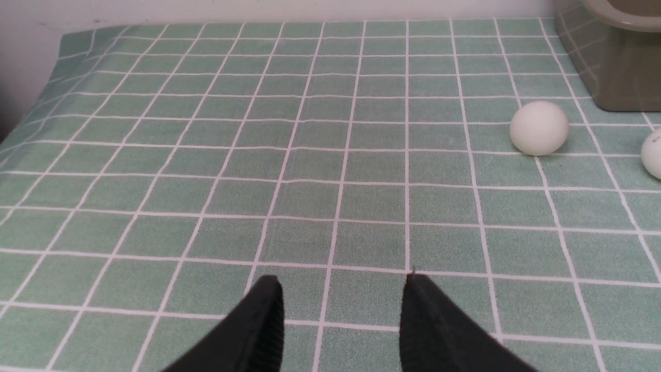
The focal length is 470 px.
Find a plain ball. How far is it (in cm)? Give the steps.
Location: (540, 122)
Endpoints: (539, 101), (539, 155)
Size in pixels = 155 − 101 = 54 px
Physical size ≈ 4.0 cm
Depth = focal length × physical size / size in pixels = 470 × 4.0 / 54 = 34.8 cm
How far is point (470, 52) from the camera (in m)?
0.481
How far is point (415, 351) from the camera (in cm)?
10.3
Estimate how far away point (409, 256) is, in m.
0.298
